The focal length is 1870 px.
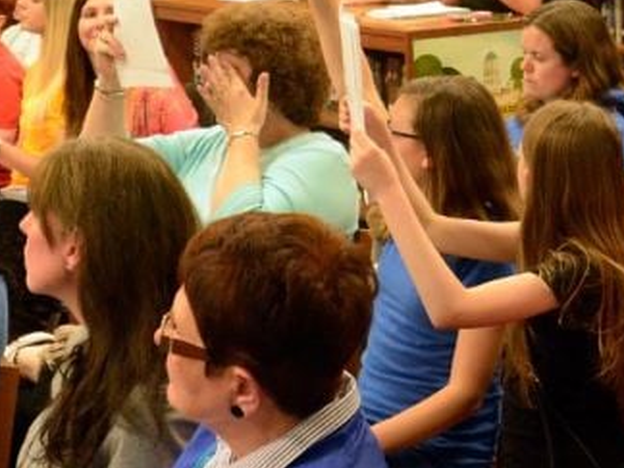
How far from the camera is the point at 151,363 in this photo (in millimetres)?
2486

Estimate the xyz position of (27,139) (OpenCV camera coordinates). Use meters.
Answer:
(-0.72, -0.24, 4.82)

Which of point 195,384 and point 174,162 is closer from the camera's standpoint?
point 195,384

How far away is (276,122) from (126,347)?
1.32 meters

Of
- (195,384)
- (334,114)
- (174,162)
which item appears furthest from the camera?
(334,114)

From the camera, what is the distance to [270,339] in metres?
2.04

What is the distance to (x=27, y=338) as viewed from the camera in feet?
10.9

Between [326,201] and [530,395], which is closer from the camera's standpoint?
[530,395]

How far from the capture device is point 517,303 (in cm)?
279

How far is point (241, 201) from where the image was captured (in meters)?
3.48

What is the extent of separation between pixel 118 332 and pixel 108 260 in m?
0.10

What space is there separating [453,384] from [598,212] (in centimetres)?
38

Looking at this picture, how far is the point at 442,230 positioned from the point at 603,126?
39cm

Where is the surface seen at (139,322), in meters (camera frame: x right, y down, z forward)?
(-0.23, 0.12, 2.54)

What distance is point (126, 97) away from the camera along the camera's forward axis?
4368 mm

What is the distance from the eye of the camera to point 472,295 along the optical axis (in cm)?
281

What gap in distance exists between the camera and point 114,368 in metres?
2.50

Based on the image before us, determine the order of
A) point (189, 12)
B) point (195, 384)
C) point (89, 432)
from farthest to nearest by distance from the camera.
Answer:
point (189, 12)
point (89, 432)
point (195, 384)

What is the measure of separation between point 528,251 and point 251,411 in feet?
3.03

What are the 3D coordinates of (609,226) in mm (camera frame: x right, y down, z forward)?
(458, -11, 2853)

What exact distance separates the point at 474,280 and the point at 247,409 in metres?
1.15

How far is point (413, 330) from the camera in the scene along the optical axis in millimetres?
3188

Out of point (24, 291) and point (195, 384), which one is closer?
point (195, 384)
